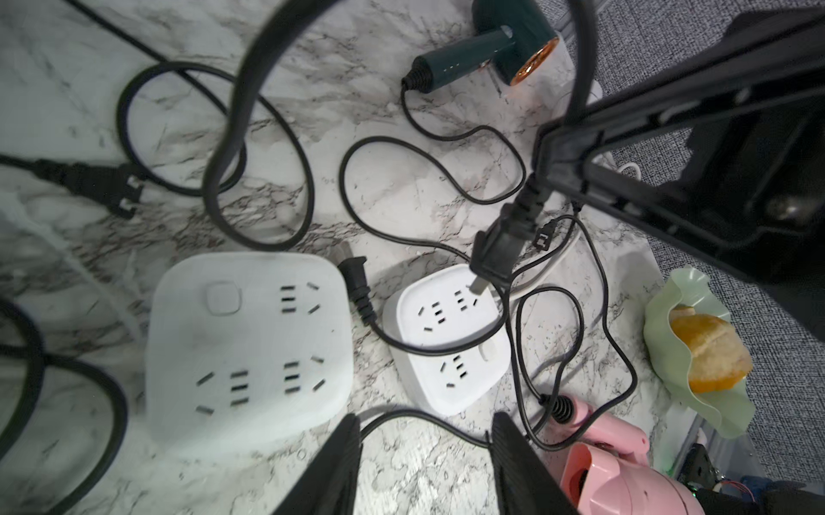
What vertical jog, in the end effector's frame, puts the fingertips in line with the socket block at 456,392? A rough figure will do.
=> Go 8 cm down.
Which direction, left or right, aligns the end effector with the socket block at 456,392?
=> Right, as far as I can tell.
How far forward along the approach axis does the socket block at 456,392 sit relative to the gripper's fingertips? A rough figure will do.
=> About 8 cm along the axis.
